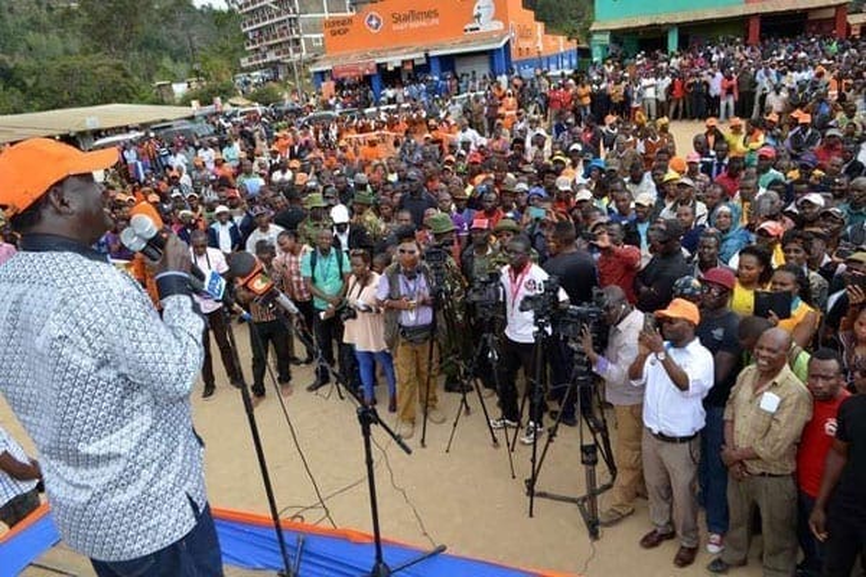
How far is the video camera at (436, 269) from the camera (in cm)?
533.6
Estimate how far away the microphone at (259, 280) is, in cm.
301.0
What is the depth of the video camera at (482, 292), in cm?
502.9
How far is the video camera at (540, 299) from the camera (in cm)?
416.8
